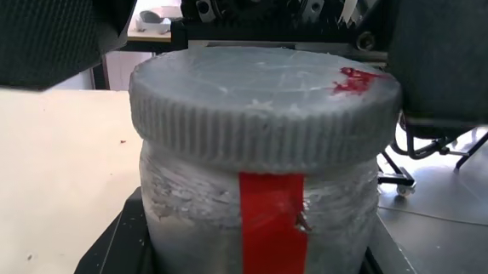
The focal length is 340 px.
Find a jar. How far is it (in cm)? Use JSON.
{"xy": [282, 180], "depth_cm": 5.4}
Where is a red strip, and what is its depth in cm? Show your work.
Location: (271, 197)
Opposite edges: (244, 272), (303, 272)
Size in the image = 303 - 244 = 59 px
True size ≈ 1.0 cm
Depth = focal length × true size / size in the image = 340 × 1.0 / 59 = 5.8 cm
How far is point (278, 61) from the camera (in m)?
0.070
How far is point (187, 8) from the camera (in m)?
0.112
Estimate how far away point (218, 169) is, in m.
0.054
